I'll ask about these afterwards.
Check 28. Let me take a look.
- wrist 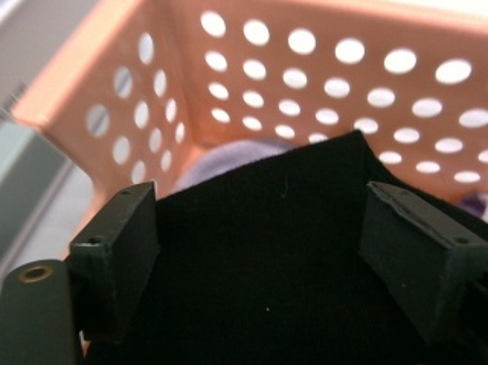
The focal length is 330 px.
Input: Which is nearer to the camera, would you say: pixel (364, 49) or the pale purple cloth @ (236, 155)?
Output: Pixel (364, 49)
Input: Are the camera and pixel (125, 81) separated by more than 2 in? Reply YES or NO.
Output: YES
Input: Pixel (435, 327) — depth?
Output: 2.7 in
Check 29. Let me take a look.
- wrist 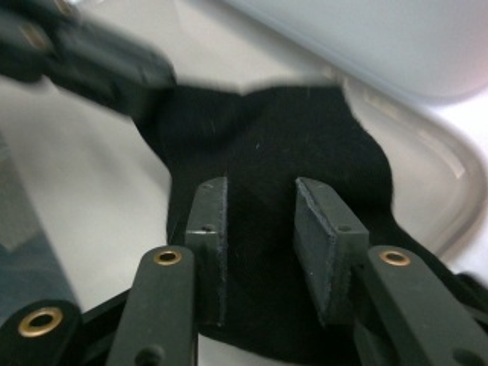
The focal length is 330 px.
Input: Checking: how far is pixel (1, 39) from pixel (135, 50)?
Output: 1.7 in
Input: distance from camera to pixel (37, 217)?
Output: 6.3 in
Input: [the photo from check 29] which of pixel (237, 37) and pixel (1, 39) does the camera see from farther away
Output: Pixel (237, 37)
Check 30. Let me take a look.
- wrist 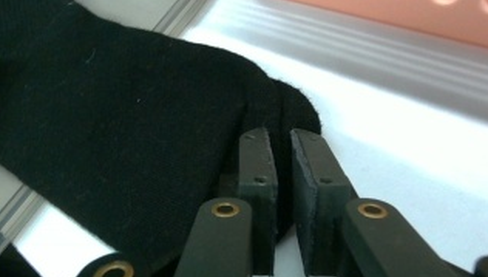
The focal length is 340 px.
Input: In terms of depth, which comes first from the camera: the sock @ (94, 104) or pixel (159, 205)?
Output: Pixel (159, 205)
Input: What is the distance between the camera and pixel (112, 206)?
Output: 4.2 in
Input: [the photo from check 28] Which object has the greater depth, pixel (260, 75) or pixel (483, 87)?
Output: Pixel (260, 75)
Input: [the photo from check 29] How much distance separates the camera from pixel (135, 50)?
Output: 4.9 in
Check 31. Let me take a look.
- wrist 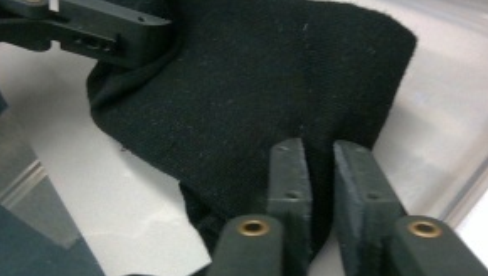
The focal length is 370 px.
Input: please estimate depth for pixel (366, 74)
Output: 3.7 in
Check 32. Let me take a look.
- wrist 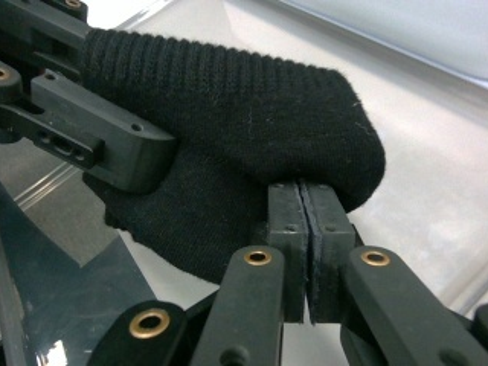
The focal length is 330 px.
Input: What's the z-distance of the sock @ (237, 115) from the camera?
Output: 3.4 in
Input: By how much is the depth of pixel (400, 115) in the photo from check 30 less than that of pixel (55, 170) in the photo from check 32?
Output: 3.8 in
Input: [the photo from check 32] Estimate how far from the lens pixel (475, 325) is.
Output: 2.0 in
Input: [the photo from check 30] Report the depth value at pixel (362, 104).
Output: 4.7 in
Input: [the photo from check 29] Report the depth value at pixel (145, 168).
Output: 6.6 in
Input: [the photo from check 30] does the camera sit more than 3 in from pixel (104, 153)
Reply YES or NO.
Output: YES
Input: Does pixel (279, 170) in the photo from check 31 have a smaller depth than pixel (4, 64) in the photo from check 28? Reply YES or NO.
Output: YES
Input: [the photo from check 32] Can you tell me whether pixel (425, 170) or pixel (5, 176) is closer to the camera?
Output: Pixel (425, 170)
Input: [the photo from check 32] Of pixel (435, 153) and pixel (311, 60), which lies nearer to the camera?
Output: Pixel (435, 153)
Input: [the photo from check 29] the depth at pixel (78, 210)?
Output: 6.2 in
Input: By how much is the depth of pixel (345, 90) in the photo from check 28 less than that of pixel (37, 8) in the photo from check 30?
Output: 3.0 in
